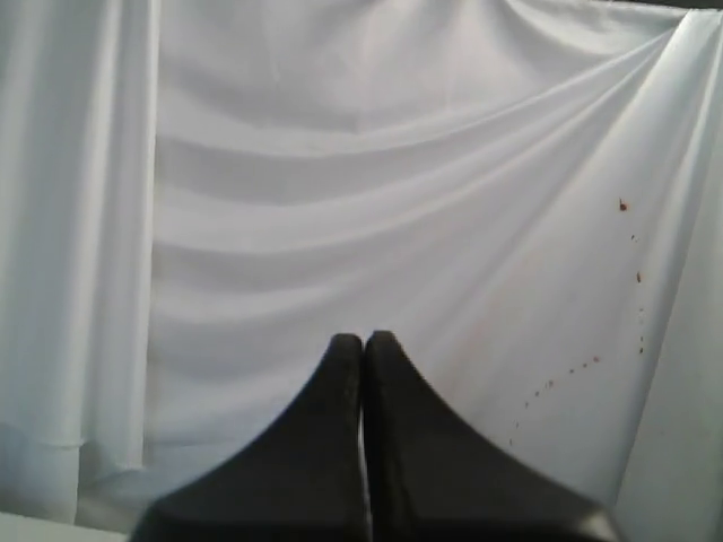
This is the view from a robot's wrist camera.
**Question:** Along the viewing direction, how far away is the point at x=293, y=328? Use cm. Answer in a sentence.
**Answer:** The camera is separated from the point at x=293, y=328 by 86.5 cm.

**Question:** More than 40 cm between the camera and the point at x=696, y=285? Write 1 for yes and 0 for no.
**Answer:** 1

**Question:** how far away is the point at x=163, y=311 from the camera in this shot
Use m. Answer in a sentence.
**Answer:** The point at x=163, y=311 lies at roughly 0.838 m from the camera.

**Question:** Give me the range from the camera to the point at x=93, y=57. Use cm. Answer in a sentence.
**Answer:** The point at x=93, y=57 is at a depth of 73.9 cm.

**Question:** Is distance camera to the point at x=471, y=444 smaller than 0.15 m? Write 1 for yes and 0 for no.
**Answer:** 1

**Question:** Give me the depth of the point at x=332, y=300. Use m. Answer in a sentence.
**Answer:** The point at x=332, y=300 appears at a camera distance of 0.876 m.

